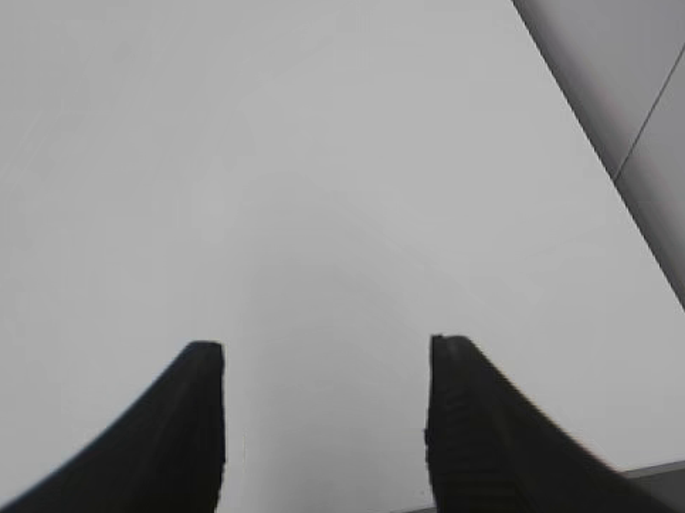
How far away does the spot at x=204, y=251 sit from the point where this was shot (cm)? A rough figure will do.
about 42 cm
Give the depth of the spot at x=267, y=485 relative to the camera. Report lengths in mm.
about 338 mm
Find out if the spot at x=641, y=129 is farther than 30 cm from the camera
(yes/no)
yes
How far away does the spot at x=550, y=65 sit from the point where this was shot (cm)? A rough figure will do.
about 58 cm
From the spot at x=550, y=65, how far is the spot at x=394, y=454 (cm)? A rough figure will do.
about 37 cm
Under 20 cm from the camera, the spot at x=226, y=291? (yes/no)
no
